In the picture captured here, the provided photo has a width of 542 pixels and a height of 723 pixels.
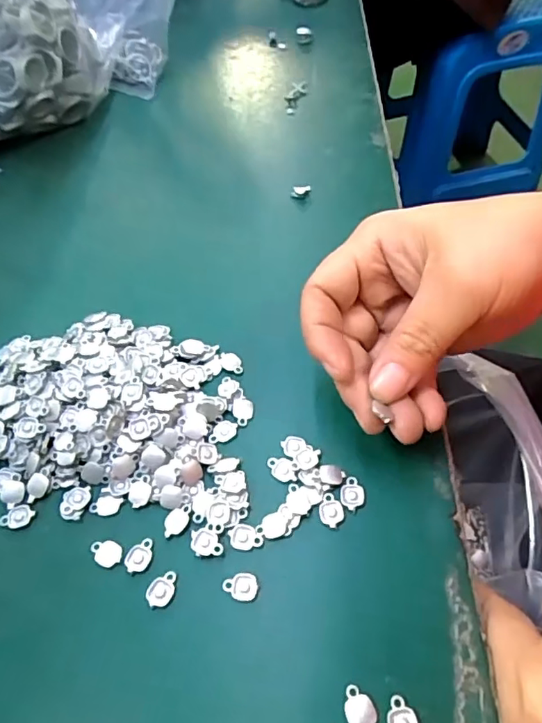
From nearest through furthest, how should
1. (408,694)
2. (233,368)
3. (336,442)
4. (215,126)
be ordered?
(408,694) < (336,442) < (233,368) < (215,126)

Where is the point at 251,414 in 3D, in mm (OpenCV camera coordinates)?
(-9, 25, 253)

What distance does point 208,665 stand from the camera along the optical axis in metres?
0.20

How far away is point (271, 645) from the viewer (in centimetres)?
19.7

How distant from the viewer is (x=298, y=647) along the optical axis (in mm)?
197

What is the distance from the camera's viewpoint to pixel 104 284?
0.32 m

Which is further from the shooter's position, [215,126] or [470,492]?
[215,126]

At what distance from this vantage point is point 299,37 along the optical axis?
1.478 feet

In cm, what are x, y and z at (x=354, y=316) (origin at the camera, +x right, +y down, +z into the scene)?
(3.7, -2.0, 23.6)

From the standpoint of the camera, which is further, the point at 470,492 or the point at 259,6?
the point at 259,6

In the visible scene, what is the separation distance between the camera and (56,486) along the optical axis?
0.780 feet

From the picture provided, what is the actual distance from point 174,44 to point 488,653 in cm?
49.7

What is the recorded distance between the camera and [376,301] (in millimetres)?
233

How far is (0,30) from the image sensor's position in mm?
354

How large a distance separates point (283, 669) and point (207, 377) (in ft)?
0.43

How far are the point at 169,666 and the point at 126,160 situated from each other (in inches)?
12.43

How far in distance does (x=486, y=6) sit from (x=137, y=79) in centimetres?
80.6

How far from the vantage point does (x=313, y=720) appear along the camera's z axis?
18.3 centimetres

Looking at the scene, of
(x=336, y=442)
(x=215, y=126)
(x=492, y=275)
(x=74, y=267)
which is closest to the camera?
(x=492, y=275)

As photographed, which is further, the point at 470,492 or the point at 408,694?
the point at 470,492

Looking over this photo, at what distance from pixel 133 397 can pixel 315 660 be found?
13.1 cm

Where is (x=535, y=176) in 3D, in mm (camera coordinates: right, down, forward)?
(583, -409, 1192)

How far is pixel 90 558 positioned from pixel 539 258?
216 millimetres
